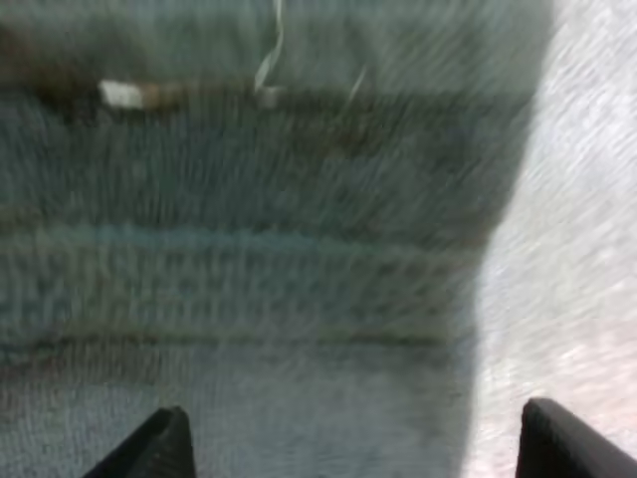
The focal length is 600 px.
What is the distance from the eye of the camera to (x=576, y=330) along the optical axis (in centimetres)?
18.7

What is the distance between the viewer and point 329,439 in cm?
16.0

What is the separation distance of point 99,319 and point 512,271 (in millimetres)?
108

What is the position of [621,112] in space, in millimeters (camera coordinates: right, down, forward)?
(73, -35, 155)

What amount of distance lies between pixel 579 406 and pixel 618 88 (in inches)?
4.11

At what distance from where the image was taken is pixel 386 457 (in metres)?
0.17

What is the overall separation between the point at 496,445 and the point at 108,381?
121mm

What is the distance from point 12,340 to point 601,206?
5.91 inches

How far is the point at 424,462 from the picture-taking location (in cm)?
17.5

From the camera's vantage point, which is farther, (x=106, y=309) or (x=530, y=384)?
(x=530, y=384)

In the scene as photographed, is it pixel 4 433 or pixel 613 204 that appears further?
pixel 613 204

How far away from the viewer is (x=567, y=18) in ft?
0.46

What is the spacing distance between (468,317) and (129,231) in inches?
3.67

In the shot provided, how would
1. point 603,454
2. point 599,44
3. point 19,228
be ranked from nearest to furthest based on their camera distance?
point 603,454 < point 19,228 < point 599,44

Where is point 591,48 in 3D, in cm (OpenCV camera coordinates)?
(6.1, -4.8, 14.5)

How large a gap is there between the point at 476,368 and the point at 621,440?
0.07 metres

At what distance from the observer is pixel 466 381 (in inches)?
6.77

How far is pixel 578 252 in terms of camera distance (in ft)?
0.57

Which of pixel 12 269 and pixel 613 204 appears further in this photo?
pixel 613 204

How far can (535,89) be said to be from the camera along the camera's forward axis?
5.75 inches

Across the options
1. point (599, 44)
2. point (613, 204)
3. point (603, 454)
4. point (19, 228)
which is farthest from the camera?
point (613, 204)

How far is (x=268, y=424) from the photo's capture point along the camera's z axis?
153 millimetres

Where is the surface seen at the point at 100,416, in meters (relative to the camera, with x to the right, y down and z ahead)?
(-0.054, 0.039, 0.142)
